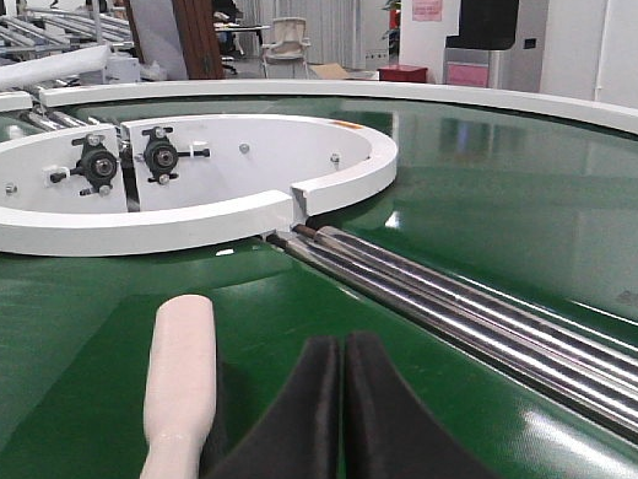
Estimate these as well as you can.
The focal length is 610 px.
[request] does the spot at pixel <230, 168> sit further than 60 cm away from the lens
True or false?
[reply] true
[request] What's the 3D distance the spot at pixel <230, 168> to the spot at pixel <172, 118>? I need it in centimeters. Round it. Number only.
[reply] 14
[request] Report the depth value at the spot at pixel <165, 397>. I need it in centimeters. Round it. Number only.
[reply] 32
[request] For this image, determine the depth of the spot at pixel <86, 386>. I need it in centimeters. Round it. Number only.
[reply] 43
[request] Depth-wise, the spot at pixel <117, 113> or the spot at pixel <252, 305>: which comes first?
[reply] spot at pixel <252, 305>
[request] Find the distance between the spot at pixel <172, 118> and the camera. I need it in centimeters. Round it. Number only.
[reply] 115
